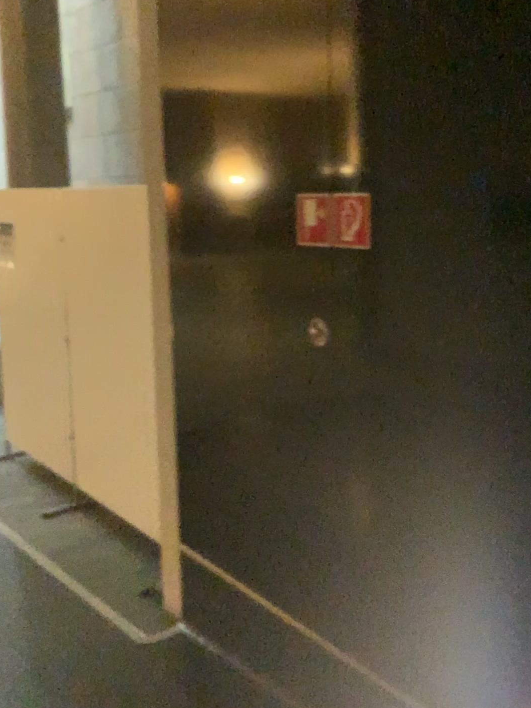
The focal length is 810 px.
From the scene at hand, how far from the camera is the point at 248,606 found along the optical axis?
10.2ft

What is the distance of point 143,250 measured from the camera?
13.6 feet

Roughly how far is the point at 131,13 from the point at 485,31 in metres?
1.73

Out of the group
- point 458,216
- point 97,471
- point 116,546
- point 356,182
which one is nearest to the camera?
point 458,216

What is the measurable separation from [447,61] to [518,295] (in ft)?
1.88

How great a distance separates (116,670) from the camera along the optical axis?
3011mm

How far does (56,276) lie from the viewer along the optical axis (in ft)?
15.7

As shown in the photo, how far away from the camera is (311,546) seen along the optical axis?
264cm

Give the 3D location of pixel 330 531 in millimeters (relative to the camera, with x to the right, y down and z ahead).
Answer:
(201, 541, 2517)

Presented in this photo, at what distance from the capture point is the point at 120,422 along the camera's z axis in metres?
4.56

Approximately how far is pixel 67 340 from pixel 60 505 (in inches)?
39.2

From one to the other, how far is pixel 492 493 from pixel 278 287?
0.96 meters

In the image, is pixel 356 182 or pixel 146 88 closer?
pixel 356 182

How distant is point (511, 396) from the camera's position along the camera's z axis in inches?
73.5

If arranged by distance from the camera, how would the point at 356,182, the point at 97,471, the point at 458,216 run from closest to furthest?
the point at 458,216 → the point at 356,182 → the point at 97,471

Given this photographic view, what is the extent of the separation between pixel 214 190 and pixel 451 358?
121 centimetres

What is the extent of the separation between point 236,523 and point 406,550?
100 centimetres

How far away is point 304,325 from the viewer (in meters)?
2.46

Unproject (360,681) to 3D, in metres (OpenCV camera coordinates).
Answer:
(0.29, 0.98, 2.51)

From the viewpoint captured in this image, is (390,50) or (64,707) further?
(64,707)

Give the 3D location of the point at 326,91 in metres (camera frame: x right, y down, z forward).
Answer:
(0.17, -0.73, 2.20)

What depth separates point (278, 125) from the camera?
2.42 meters

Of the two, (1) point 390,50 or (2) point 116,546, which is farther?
(2) point 116,546
